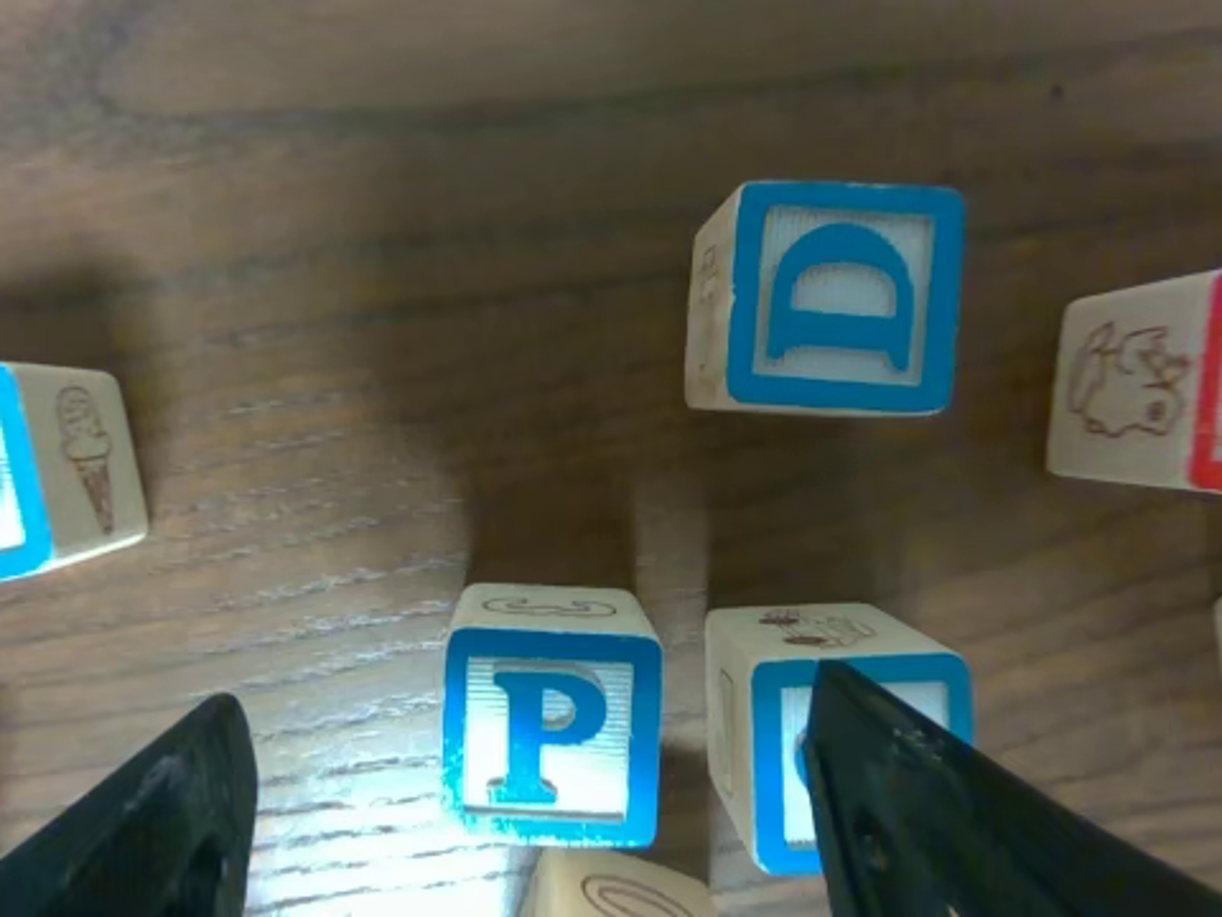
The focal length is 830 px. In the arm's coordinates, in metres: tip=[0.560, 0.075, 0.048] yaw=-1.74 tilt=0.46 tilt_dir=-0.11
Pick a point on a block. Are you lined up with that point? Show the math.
Block: at (551, 722)
Going straight down, the gripper lands at: (508, 713)
Gap right in the image: about 0.005 m
Gap up in the image: about -0.001 m
Image right, in the arm's axes = (cos(yaw), sin(yaw)) = (cos(-1.74), sin(-1.74)) = (-0.168, -0.986)
Image up, in the arm's axes = (-sin(yaw), cos(yaw)) = (0.986, -0.168)
Move = gap right * image right + gap up * image up = 0.005 * (-0.168, -0.986) + (-0.001) * (0.986, -0.168) = (-0.002, -0.005) m
Goal = tip + move = (0.560, 0.075) + (-0.002, -0.005) = (0.558, 0.070) m
Length of the move = sqrt((-0.002)^2 + (-0.005)^2) = 0.005 m
Lined up (within 0.02 m)? 0.005 < 0.02, so yes
